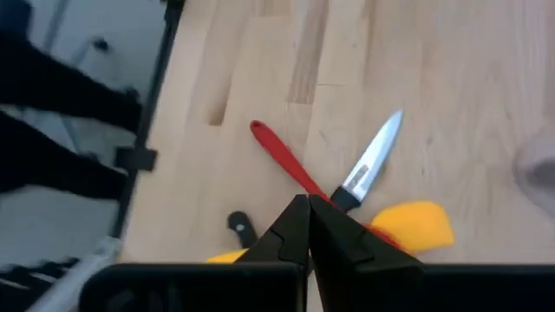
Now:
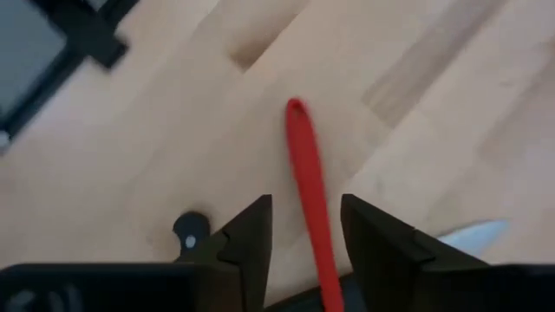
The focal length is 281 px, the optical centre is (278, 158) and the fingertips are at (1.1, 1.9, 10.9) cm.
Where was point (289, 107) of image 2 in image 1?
[252, 128]
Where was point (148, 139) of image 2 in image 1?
[191, 190]
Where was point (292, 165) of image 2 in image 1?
[270, 154]
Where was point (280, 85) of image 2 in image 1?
[243, 120]
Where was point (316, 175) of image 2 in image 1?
[288, 153]
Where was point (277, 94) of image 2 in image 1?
[244, 126]
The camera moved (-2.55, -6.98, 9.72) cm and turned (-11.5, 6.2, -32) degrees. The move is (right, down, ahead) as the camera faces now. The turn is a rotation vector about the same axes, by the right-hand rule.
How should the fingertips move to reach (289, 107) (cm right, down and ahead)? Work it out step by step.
In image 1: (252, 128)
Lens distortion: small
Corrected for the turn = (252, 128) rotated by (11.5, -6.2, 32) degrees = (258, 52)
Parallax in y = 52 - 107 = -55 px
Pixels from centre = 52 - 158 = -106 px
Depth = (focal length * move down - pixels from centre * move ahead) / parallax = (281 * (-6.98) - (-106) * 9.72) / (-55) = (-1961.38 - (-1030.32)) / (-55) = -931.06 / (-55) = 16.9 cm
Right of the camera = (x - centre x) * depth / focal length = (289 - 278) * 16.9 / 281 = 0.7 cm
Down from the camera = (y - centre y) * depth / focal length = (107 - 158) * 16.9 / 281 = -3.1 cm
Offset = (right, down, depth) - fingertips = (0.7, -3.1, 16.9) - (1.1, 1.9, 10.9) = (-0.4, -5.0, 6.0) cm
Would the fingertips close on that exact spot? no
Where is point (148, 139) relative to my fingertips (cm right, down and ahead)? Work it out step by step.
In image 1: (191, 190)
Lens distortion: small
Corrected for the turn = (191, 190) rotated by (11.5, -6.2, 32) degrees = (168, 74)
Parallax in y = 74 - 139 = -65 px
Pixels from centre = 74 - 158 = -84 px
Depth = (focal length * move down - pixels from centre * move ahead) / parallax = (281 * (-6.98) - (-84) * 9.72) / (-65) = (-1961.38 - (-816.48)) / (-65) = -1144.9 / (-65) = 17.6 cm
Right of the camera = (x - centre x) * depth / focal length = (148 - 278) * 17.6 / 281 = -8.1 cm
Down from the camera = (y - centre y) * depth / focal length = (139 - 158) * 17.6 / 281 = -1.2 cm
Offset = (right, down, depth) - fingertips = (-8.1, -1.2, 17.6) - (1.1, 1.9, 10.9) = (-9.2, -3.1, 6.7) cm
Would the fingertips close on that exact spot? no
